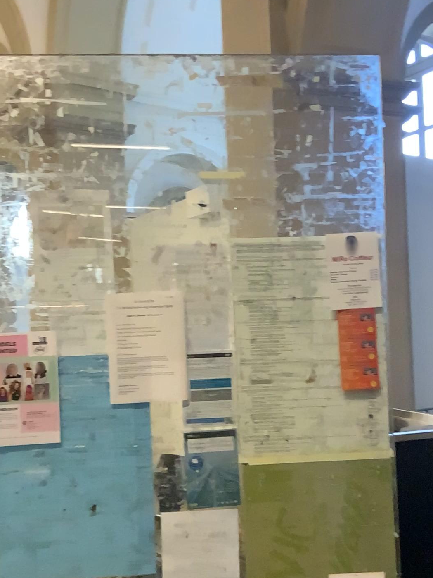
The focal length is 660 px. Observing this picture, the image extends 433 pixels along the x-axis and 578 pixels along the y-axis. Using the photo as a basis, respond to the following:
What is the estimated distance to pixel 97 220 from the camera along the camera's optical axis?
1819 millimetres

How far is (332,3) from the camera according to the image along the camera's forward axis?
162 inches

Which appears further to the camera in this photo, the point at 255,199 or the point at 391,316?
the point at 391,316

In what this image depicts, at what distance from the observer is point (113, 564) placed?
1745mm

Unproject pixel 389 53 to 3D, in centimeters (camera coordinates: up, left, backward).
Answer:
(150, -110, -427)

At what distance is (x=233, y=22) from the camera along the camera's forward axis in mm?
4716

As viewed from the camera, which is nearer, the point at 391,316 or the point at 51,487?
the point at 51,487

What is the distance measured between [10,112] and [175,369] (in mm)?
817

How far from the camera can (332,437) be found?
1.82 meters

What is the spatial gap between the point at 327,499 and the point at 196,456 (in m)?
0.38

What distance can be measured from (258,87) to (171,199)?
1.33 ft

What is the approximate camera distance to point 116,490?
1776 millimetres

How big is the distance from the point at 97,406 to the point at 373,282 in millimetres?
833

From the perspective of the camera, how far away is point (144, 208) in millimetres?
1814

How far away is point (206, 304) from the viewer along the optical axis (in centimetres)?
182

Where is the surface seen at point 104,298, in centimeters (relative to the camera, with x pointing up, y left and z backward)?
(-3, 30, -179)

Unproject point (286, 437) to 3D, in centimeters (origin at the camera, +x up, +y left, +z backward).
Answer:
(-41, -20, -181)

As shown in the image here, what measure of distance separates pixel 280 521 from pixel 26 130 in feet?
4.16

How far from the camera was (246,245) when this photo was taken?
72.3 inches

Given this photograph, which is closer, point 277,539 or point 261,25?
point 277,539

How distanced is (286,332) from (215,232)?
339 millimetres
